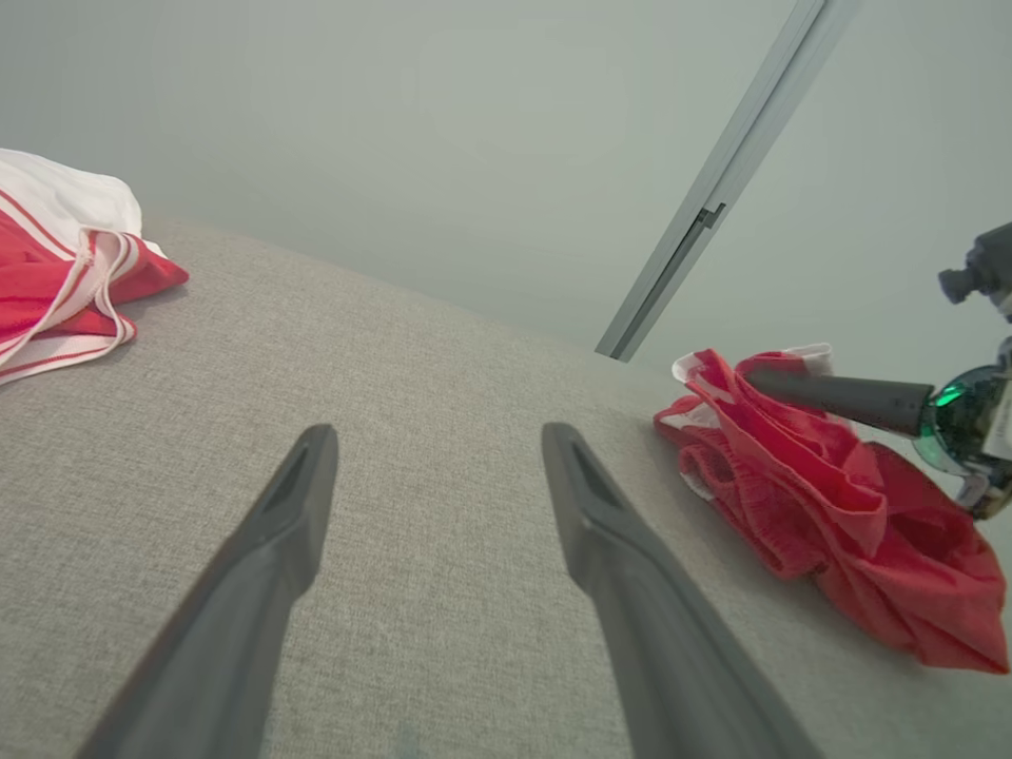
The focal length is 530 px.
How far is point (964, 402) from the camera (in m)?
0.21
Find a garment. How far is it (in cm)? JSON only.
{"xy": [841, 514], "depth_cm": 22.0}
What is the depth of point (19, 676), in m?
0.14
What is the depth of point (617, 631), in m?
0.07
